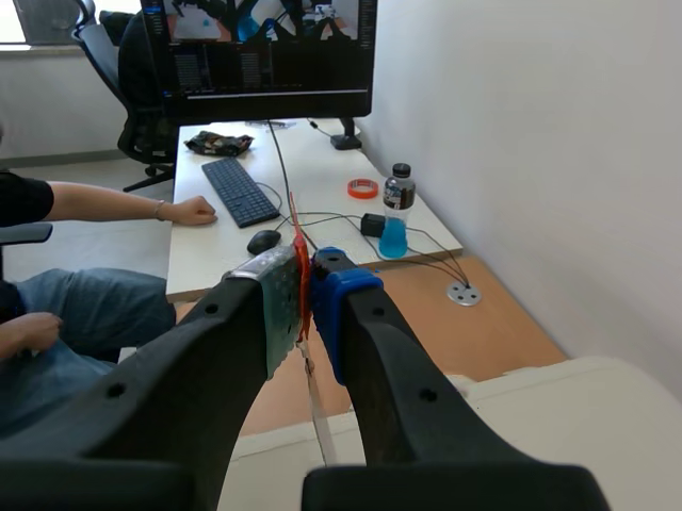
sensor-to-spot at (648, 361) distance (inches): 24
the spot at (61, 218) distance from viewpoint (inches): 37
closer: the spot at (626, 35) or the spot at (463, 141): spot at (626, 35)
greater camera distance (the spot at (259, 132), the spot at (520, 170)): spot at (259, 132)
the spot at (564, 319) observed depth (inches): 30
